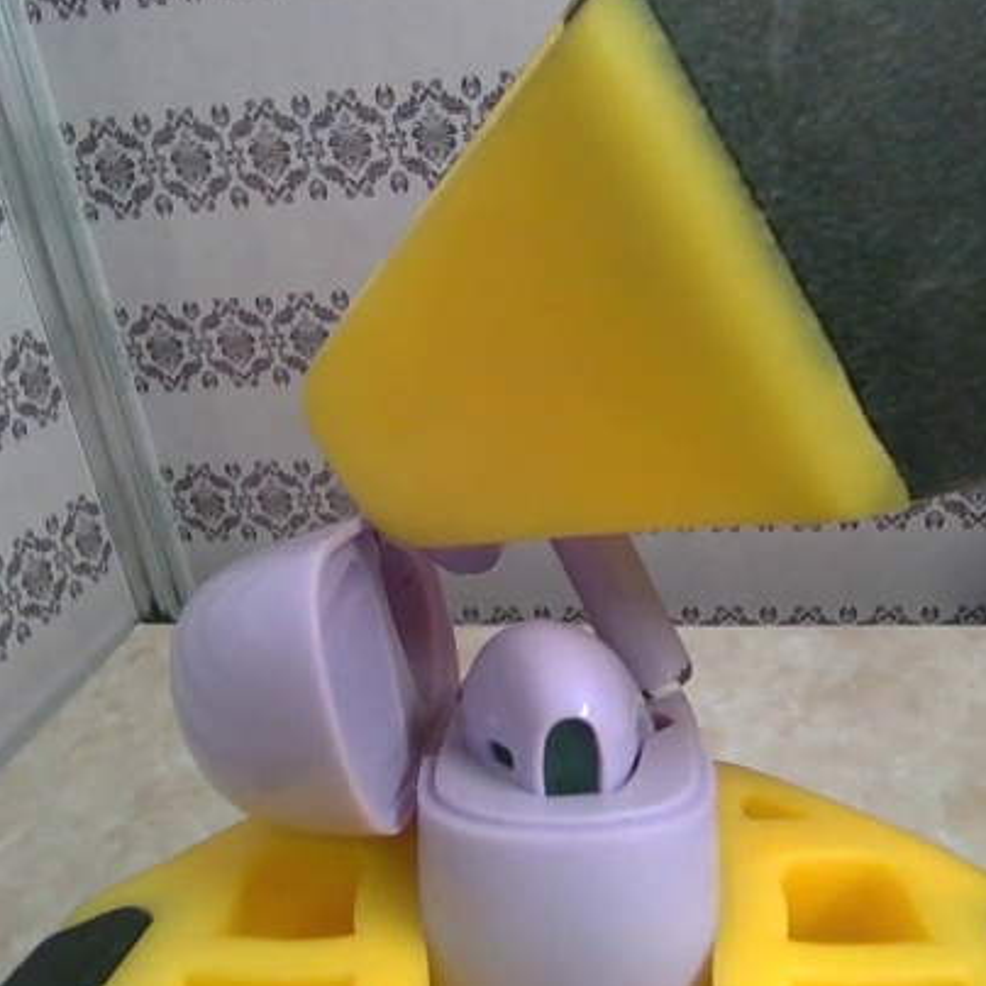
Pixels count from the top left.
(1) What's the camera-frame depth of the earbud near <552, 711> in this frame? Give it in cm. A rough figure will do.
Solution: It's 6 centimeters away.
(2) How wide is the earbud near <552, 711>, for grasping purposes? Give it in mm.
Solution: Probably around 12 millimeters.
